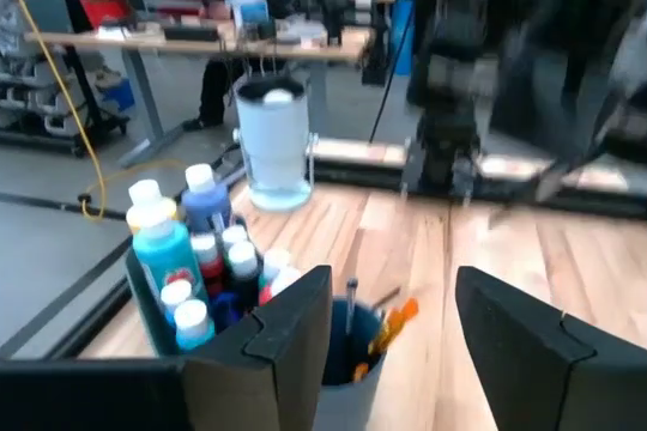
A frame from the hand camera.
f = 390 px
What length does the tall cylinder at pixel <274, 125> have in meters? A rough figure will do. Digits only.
0.21
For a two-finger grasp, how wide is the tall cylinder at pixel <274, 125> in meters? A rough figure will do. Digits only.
0.10
